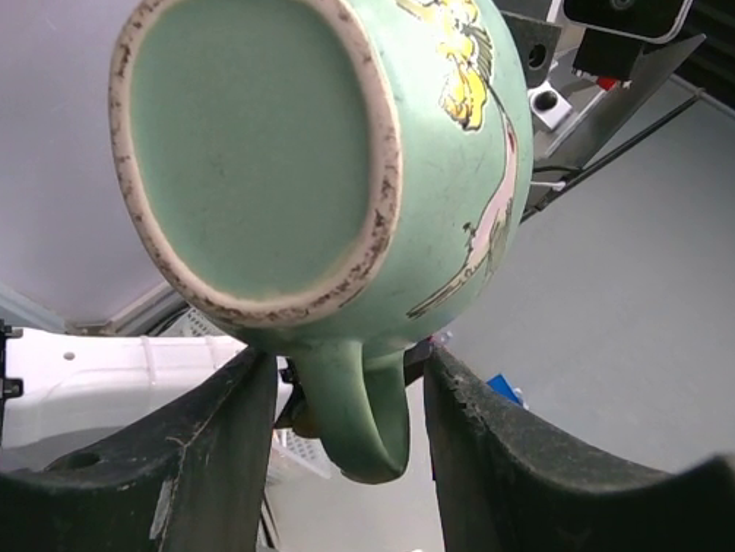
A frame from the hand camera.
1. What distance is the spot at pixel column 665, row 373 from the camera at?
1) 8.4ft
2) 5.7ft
1)
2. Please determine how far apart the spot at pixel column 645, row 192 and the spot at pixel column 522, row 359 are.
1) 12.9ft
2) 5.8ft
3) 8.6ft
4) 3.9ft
4)
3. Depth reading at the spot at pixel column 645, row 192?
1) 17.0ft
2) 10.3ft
2)
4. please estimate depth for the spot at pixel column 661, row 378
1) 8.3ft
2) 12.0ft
1)
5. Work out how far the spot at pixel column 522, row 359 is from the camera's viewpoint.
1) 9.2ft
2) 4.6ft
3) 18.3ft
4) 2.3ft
1)
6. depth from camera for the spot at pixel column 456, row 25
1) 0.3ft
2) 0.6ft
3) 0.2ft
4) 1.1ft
1)
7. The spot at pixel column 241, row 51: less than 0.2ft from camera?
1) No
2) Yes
1)
